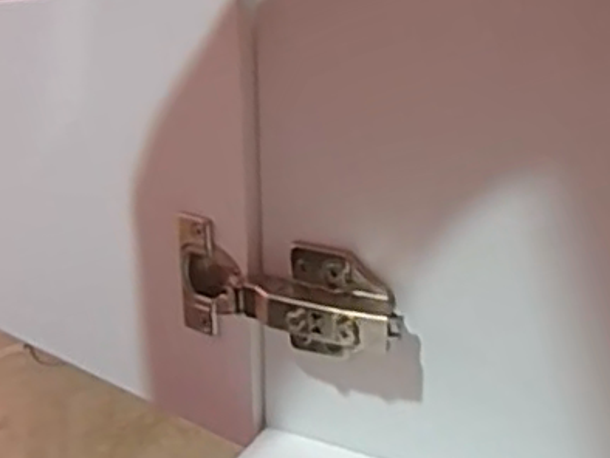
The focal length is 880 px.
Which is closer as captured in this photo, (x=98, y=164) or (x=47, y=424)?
(x=98, y=164)

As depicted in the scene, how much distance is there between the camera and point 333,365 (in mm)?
411

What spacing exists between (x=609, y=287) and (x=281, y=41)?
0.558ft

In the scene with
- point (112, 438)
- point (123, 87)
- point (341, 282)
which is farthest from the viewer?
point (112, 438)

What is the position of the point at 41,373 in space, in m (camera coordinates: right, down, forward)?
(-0.442, 0.242, 1.470)

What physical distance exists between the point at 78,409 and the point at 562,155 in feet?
3.71

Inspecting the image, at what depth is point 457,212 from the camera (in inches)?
14.56

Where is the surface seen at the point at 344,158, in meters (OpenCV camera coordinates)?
(0.017, -0.031, 0.387)

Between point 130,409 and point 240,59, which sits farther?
point 130,409

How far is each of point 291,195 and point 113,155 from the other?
0.681 ft

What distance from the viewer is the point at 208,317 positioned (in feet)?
1.45

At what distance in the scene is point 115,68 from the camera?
545 mm

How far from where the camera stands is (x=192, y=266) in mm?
436

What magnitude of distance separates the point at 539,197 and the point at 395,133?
65 mm

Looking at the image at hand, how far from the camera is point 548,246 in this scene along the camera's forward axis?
361 mm

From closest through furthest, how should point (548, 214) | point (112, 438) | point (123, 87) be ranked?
1. point (548, 214)
2. point (123, 87)
3. point (112, 438)

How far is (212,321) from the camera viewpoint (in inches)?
17.31

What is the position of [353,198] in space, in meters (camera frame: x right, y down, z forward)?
(0.022, -0.013, 0.389)

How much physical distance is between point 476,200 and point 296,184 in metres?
0.08

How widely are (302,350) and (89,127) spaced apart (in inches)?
9.19

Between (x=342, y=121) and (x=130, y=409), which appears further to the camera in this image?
(x=130, y=409)

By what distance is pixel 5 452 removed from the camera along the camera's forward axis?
4.098 feet

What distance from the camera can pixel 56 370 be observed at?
4.809 ft
